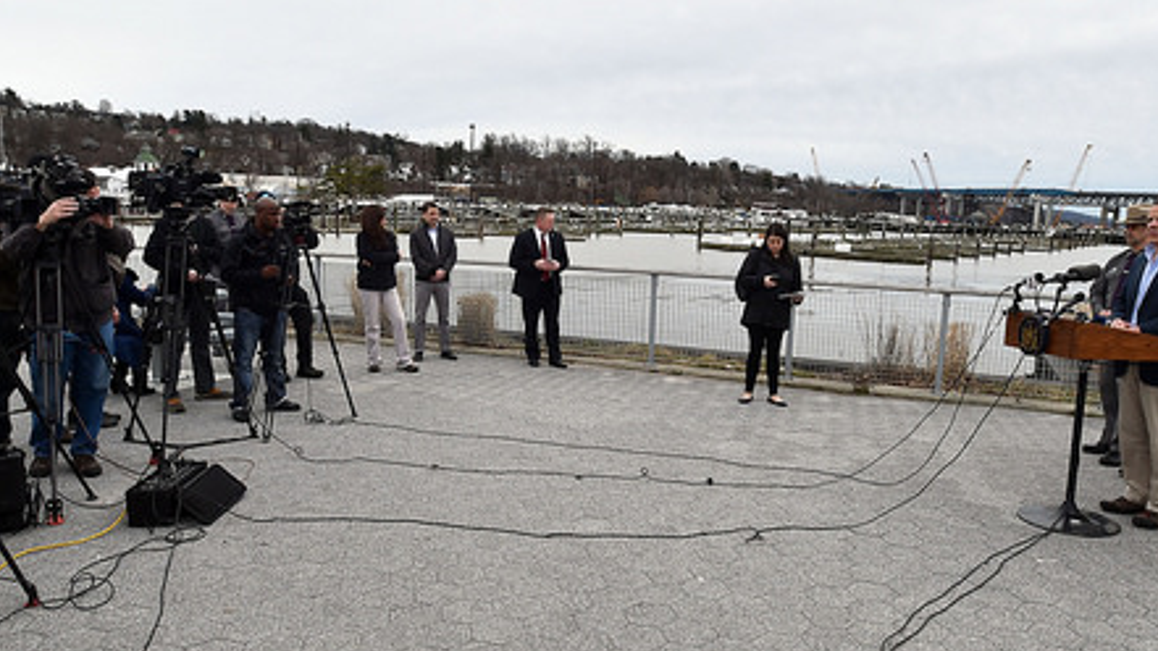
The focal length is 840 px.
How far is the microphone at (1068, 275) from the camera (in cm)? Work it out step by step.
Edges: (1034, 278), (1102, 271)
Physical size across the view ≈ 39.5 cm
Size in pixels = √((1102 − 1034)² + (278 − 271)²) = 68 px
Distance from the camera = focal length × physical size ÷ size in pixels = 840 × 39.5 ÷ 68 = 487.9 cm
